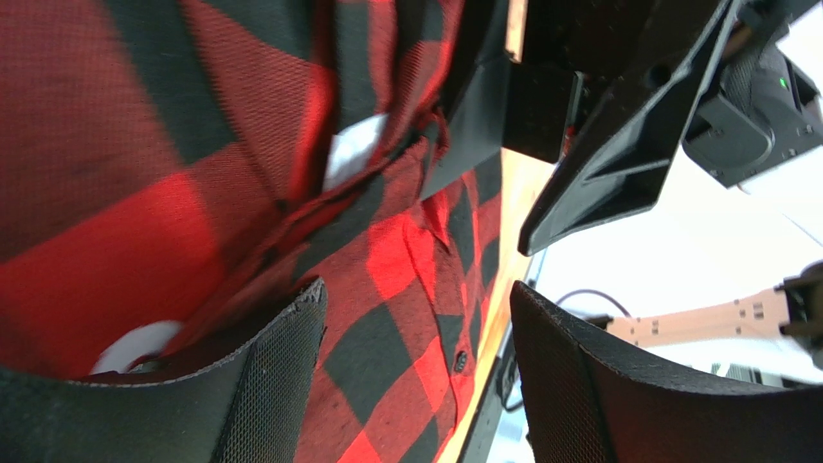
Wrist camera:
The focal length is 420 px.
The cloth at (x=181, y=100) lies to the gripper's left.
